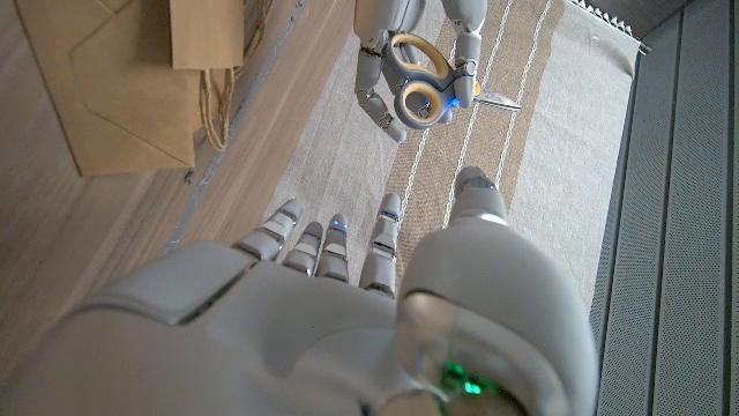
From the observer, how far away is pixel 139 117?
158mm

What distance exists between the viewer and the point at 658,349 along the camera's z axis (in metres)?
1.036

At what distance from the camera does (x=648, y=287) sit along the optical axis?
113.9 centimetres

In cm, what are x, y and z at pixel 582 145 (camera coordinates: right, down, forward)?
(58.9, -18.7, 72.7)

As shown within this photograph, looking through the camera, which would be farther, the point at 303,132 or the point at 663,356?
the point at 663,356

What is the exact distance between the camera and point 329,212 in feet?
1.876

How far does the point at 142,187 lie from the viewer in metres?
0.209

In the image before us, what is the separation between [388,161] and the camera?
0.618 meters

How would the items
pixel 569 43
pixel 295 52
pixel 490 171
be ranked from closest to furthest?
1. pixel 295 52
2. pixel 490 171
3. pixel 569 43

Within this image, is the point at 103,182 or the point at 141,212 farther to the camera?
the point at 141,212

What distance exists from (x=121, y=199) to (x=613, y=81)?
1151 mm

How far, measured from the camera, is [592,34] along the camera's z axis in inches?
31.32

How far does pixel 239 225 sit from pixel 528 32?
906 millimetres

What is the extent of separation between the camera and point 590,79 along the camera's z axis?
30.20 inches

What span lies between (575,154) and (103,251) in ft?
3.107

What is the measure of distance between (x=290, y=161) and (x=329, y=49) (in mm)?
239

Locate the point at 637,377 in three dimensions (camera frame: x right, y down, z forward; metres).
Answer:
(1.092, 0.614, 1.066)

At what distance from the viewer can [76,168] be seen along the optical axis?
155 millimetres

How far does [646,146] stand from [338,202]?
1.760 metres

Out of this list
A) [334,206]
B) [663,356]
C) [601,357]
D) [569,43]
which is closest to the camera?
[334,206]

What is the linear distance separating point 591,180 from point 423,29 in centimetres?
60.5

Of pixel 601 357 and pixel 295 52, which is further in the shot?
pixel 601 357

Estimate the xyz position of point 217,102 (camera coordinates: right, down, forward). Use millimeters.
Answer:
(-148, -100, 243)
